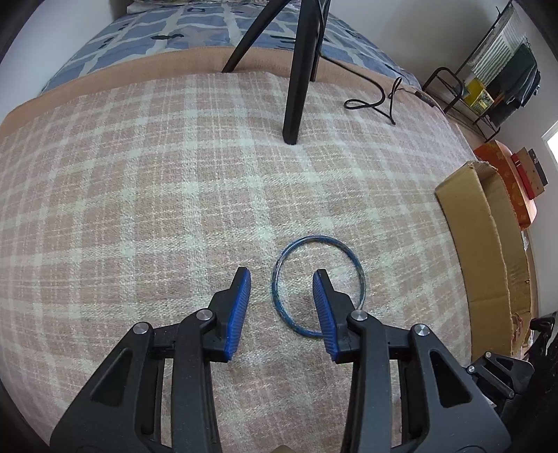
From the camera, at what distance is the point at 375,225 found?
0.17 meters

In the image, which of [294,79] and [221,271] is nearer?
[221,271]

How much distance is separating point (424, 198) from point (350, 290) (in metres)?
0.15

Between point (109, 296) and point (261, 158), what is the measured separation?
15.2cm

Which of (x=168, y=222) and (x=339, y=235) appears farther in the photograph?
(x=339, y=235)

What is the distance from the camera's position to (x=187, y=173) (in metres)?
0.15

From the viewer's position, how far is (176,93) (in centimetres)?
17.6

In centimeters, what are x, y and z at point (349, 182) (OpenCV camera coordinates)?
(6.2, -3.3, 18.1)

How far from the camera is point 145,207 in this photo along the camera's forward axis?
127mm

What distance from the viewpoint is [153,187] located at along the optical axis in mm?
134

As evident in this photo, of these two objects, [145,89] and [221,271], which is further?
[145,89]

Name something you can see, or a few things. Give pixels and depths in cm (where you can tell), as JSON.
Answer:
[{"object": "dark blue bangle", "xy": [274, 282]}, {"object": "black tripod", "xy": [296, 76], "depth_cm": 15.5}]

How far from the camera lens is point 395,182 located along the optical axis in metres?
0.20

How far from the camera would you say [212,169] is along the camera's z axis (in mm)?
153

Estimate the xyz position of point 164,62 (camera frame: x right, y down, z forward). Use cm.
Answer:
(-15.2, -20.7, 19.5)

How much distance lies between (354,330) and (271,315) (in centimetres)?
6.5

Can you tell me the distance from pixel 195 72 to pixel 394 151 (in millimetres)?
257

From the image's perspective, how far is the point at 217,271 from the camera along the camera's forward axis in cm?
12.5
